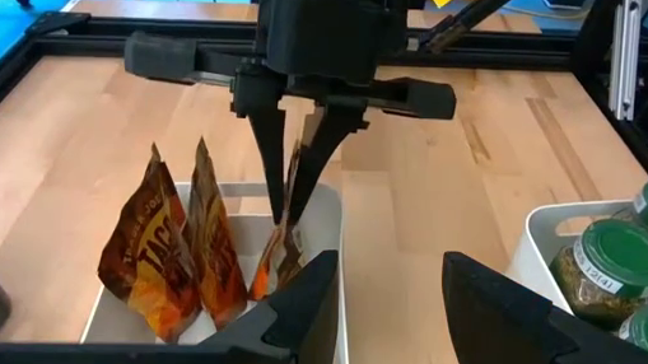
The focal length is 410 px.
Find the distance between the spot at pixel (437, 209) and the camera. 14.9 in from the camera.
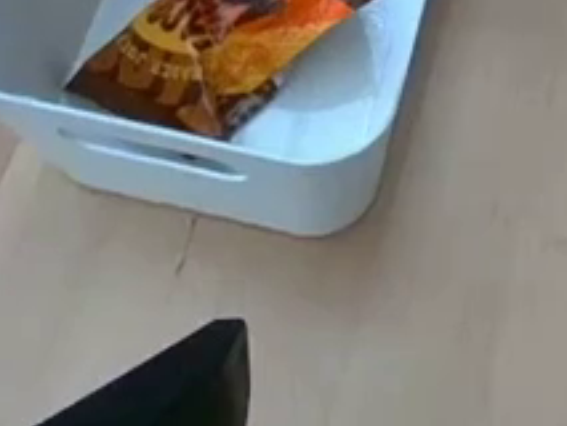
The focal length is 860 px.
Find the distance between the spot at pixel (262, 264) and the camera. 12.1 in from the camera.
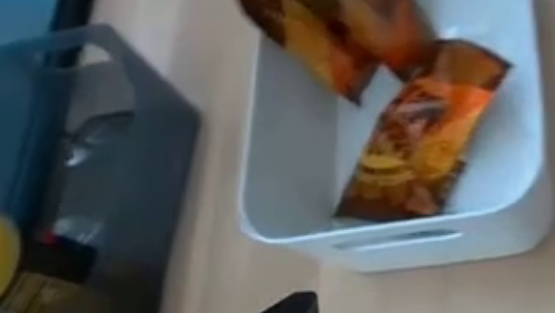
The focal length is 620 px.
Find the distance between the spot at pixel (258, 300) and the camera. 14.2 in from the camera.
